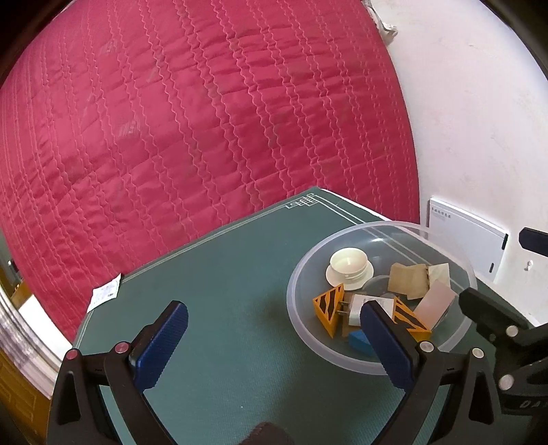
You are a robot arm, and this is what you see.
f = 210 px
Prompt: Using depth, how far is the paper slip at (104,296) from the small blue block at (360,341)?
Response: About 24.7 inches.

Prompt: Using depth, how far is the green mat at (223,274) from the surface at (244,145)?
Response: About 13.2 inches.

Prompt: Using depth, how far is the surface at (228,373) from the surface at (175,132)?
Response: About 20.5 inches.

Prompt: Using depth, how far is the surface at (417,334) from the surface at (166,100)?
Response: About 25.4 inches.

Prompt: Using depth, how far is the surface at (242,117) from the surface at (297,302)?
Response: About 18.5 inches.

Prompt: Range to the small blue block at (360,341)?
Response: About 6.5 inches.

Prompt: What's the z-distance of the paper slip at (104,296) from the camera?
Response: About 17.3 inches.

